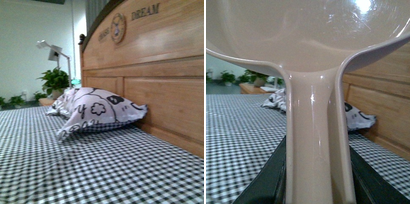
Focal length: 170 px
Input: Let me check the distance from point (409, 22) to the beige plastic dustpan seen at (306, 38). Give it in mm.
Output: 89
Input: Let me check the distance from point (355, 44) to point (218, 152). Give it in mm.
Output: 592
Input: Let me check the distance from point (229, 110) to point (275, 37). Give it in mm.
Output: 987
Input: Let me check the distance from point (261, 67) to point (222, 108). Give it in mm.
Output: 1096
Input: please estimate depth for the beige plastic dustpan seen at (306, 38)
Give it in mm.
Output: 166
